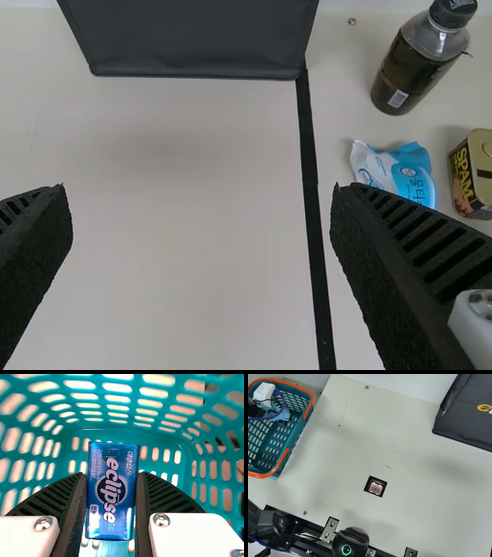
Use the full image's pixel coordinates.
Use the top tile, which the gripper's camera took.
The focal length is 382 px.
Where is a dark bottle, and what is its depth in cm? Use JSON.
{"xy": [422, 54], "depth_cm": 42.7}
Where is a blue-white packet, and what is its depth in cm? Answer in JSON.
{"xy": [398, 173], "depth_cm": 42.9}
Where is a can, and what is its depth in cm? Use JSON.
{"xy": [487, 175], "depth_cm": 44.2}
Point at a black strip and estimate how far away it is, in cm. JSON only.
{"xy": [313, 201], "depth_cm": 47.0}
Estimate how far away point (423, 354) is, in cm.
6.3
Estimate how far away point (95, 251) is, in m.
0.436
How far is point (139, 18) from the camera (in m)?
0.450
